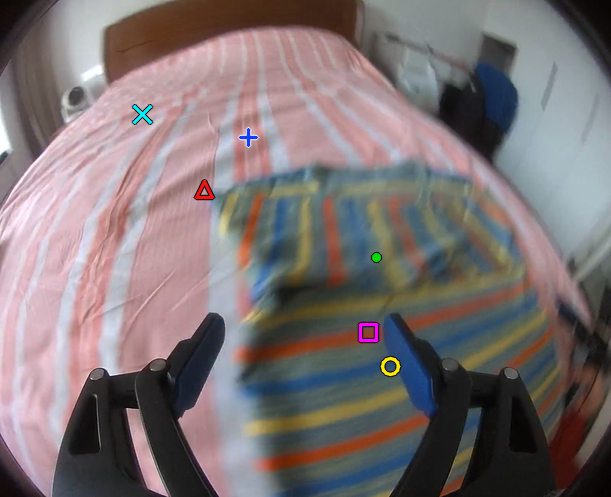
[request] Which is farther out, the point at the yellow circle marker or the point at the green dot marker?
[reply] point at the green dot marker
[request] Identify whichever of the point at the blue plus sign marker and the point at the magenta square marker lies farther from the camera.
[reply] point at the blue plus sign marker
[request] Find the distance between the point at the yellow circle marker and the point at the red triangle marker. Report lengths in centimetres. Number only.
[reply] 27.4
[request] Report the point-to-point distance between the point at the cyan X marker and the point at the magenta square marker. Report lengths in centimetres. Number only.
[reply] 74.7
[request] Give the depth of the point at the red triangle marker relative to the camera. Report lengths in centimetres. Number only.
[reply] 26.7
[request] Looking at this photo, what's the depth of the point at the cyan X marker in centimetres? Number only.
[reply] 47.0
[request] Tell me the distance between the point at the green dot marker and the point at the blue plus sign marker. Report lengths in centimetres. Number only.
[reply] 29.2
